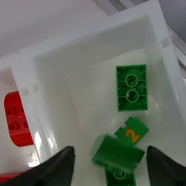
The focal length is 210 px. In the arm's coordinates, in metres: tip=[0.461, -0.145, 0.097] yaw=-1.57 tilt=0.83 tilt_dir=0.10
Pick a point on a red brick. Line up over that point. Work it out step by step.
Red brick: at (17, 119)
Going straight down, the gripper lands at: (118, 140)
Error right in the picture ≈ -0.103 m
Error up in the picture ≈ 0.023 m
Picture right, in the arm's axes = (cos(yaw), sin(yaw)) = (cos(-1.57), sin(-1.57)) = (0.001, -1.000)
Picture up, in the arm's axes = (-sin(yaw), cos(yaw)) = (1.000, 0.001)
Move = error right × picture right + error up × picture up = -0.103 × (0.001, -1.000) + 0.023 × (1.000, 0.001) = (0.023, 0.103) m
New position = tip + move = (0.461, -0.145) + (0.023, 0.103) = (0.484, -0.042) m
Length of the move = √(0.023² + 0.103²) = 0.106 m
Lined up already (within 0.02 m)? 0.106 ≥ 0.02, so no
